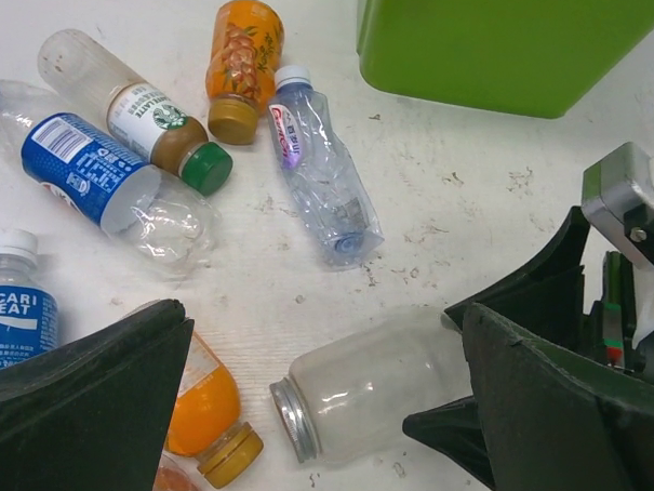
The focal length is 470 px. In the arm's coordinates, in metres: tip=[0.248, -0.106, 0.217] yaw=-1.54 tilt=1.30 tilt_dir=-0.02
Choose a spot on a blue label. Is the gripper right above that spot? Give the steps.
Blue label: at (76, 159)
Where the gripper would land: (286, 386)
Error right in the image ≈ -0.156 m
Error up in the image ≈ 0.147 m
Image right, in the arm's axes = (cos(yaw), sin(yaw)) = (cos(-1.54), sin(-1.54)) = (0.031, -1.000)
Image up, in the arm's axes = (-sin(yaw), cos(yaw)) = (1.000, 0.031)
Move = error right × image right + error up × image up = -0.156 × (0.031, -1.000) + 0.147 × (1.000, 0.031) = (0.142, 0.161) m
New position = tip + move = (0.248, -0.106) + (0.142, 0.161) = (0.390, 0.055) m
Length of the move = √(0.142² + 0.161²) = 0.215 m
Lined up (within 0.02 m)? 0.215 ≥ 0.02, so no
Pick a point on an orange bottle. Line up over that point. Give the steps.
Orange bottle: at (248, 43)
Where the gripper would land: (286, 386)
Error right in the image ≈ -0.047 m
Error up in the image ≈ 0.267 m
Image right, in the arm's axes = (cos(yaw), sin(yaw)) = (cos(-1.54), sin(-1.54)) = (0.031, -1.000)
Image up, in the arm's axes = (-sin(yaw), cos(yaw)) = (1.000, 0.031)
Move = error right × image right + error up × image up = -0.047 × (0.031, -1.000) + 0.267 × (1.000, 0.031) = (0.266, 0.055) m
New position = tip + move = (0.248, -0.106) + (0.266, 0.055) = (0.514, -0.051) m
Length of the move = √(0.266² + 0.055²) = 0.272 m
Lined up before the move (within 0.02 m)? 0.272 ≥ 0.02, so no
